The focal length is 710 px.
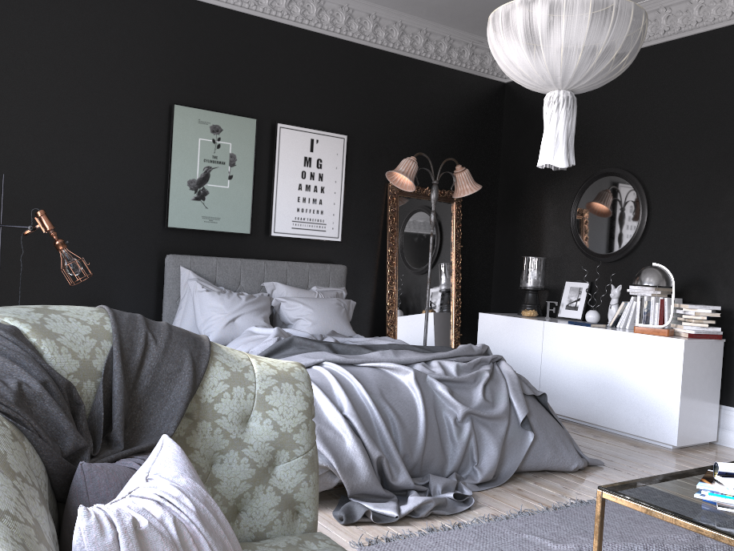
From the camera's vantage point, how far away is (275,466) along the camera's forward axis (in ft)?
7.60

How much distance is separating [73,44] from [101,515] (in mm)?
5446

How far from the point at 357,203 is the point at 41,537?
6.20 meters

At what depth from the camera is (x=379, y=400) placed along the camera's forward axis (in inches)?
164

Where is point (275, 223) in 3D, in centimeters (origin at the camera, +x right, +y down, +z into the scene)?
(-86, -48, 670)

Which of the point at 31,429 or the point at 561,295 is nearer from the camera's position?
the point at 31,429

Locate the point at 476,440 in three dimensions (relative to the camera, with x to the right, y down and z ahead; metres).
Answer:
(0.68, 1.03, 4.40)

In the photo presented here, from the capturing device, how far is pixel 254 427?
228cm

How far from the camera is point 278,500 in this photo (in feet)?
7.46

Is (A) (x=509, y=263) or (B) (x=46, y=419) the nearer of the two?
(B) (x=46, y=419)

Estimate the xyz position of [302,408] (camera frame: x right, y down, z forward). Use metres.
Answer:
(-0.21, 0.44, 2.37)

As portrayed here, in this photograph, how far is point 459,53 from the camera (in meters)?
7.79

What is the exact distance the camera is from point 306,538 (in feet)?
7.29

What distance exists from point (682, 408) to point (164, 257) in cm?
445

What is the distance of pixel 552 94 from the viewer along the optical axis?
354cm

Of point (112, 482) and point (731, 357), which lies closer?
point (112, 482)

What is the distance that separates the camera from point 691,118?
622 centimetres

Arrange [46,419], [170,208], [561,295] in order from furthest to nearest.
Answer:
[561,295] → [170,208] → [46,419]

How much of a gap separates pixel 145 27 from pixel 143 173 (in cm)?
122

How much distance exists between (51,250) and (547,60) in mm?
4199

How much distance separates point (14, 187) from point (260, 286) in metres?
2.14

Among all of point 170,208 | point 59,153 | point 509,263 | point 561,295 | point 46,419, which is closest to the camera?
point 46,419

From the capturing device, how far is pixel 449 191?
7819 millimetres
